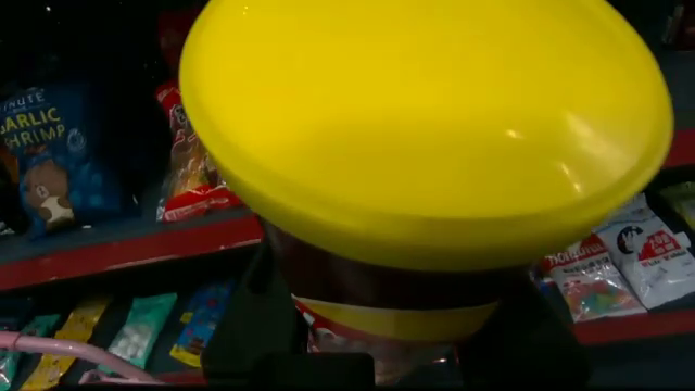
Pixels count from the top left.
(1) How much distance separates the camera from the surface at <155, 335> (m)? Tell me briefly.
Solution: 0.884 metres, roughly.
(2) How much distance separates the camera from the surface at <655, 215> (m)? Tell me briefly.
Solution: 0.741 metres, roughly.
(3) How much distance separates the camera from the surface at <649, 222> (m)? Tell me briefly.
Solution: 0.731 metres, roughly.
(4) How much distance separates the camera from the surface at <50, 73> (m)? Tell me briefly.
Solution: 0.613 metres, roughly.
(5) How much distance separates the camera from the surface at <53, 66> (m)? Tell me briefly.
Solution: 0.617 metres, roughly.
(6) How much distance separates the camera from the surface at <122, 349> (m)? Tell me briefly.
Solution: 0.853 metres, roughly.
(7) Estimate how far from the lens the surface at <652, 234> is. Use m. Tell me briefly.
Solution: Close to 0.716 metres.
